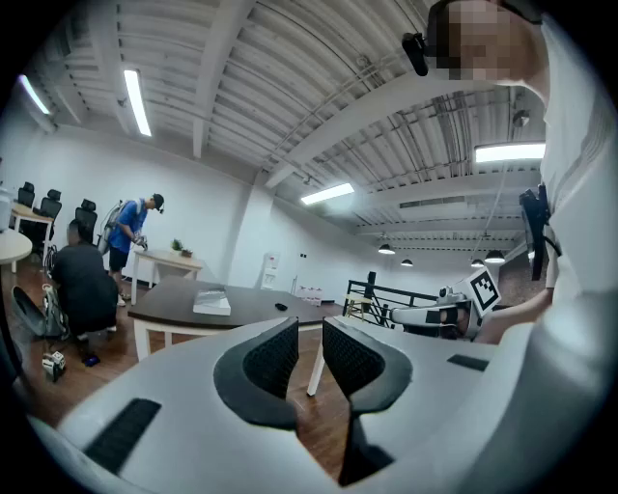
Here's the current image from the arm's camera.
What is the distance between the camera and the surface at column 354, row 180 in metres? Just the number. 2.80
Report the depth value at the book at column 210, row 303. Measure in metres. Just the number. 0.63
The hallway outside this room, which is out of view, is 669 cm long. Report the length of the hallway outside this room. 669 cm
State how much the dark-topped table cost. The photo can't show what the table cost, so I can't tell.
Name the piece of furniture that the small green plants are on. A white table
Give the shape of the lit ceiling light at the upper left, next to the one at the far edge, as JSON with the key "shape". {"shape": "long rectangle"}
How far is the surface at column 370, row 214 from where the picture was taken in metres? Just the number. 4.21
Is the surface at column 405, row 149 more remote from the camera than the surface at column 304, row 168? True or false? False
